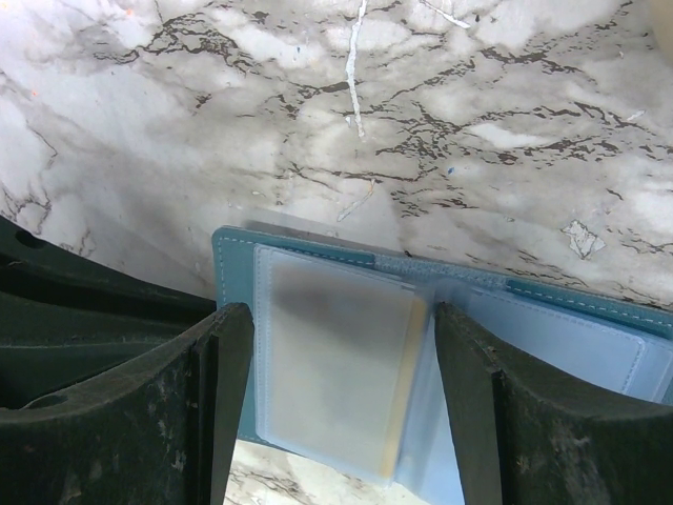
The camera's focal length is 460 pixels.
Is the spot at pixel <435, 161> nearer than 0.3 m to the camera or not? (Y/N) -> Y
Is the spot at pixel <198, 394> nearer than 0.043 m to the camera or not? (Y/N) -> N
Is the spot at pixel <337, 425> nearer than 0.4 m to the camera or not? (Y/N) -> Y
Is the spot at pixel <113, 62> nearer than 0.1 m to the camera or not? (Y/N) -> N
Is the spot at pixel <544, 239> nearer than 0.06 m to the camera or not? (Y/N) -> N
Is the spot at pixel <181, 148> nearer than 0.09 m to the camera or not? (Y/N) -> N
